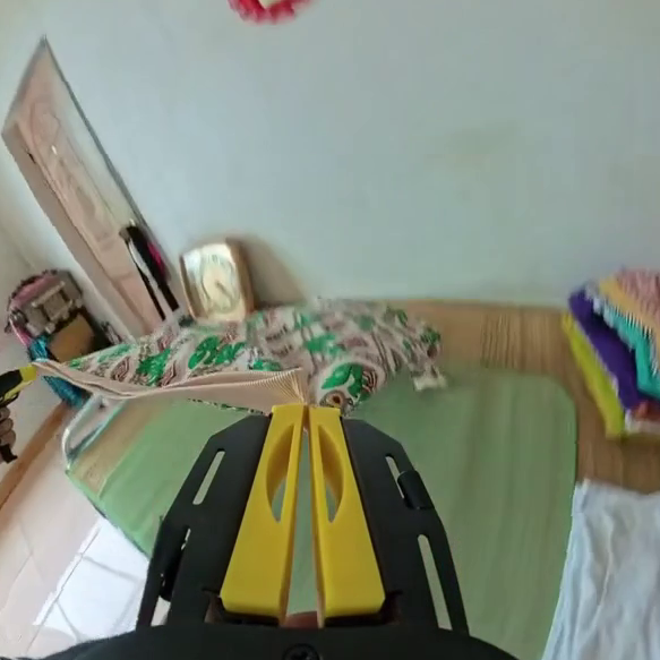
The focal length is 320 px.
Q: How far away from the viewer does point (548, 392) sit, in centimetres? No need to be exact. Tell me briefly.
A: About 60 centimeters.
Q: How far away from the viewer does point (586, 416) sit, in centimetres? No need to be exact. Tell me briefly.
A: About 52 centimeters.
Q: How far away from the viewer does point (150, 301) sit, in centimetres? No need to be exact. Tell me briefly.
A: About 169 centimeters.
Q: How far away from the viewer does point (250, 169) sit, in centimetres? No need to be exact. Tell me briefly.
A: About 95 centimeters.
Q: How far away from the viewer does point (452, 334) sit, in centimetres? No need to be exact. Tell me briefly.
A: About 83 centimeters.
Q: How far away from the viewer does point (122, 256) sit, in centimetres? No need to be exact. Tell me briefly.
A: About 154 centimeters.
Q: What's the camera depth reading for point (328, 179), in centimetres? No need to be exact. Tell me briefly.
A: 89 centimeters, roughly.
